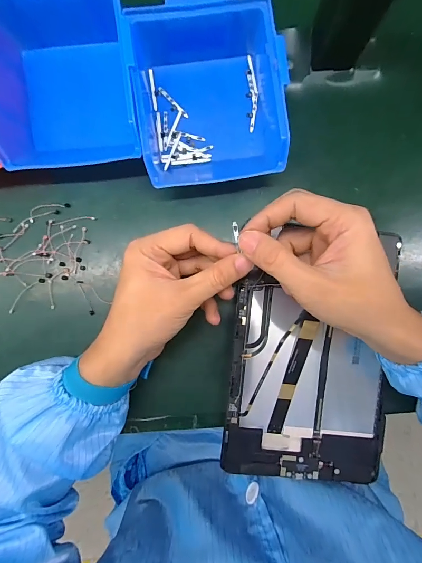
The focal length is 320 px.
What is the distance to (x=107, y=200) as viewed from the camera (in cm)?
33.1

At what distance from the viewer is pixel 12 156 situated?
299 millimetres

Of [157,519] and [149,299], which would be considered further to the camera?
[157,519]

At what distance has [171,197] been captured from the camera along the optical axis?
0.33m

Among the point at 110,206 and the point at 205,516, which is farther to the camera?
the point at 110,206

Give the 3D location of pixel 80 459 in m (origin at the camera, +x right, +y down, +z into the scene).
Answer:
(-0.106, 0.147, 0.263)

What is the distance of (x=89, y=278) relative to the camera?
1.095ft

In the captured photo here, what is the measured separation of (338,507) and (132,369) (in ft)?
0.72

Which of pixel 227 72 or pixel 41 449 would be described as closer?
pixel 41 449

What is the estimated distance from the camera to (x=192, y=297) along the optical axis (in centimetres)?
23.6

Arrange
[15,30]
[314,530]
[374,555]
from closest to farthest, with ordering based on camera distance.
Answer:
1. [374,555]
2. [314,530]
3. [15,30]

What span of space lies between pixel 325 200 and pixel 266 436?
221 mm

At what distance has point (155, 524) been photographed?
1.000 ft

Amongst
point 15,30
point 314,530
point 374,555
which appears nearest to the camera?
point 374,555

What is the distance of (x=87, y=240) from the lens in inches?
13.05

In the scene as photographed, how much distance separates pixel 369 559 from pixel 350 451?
0.08 metres

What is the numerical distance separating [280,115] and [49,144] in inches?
8.81

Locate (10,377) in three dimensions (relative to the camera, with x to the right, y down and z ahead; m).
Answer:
(-0.166, 0.081, 0.274)

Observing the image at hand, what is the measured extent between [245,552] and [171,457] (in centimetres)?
20.0

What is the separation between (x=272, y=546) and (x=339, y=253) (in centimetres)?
23.7

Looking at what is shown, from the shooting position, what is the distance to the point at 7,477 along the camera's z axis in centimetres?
25.7

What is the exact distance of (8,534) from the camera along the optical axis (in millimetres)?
261

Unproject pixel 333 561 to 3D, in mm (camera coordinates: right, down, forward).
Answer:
(96, 219, 235)
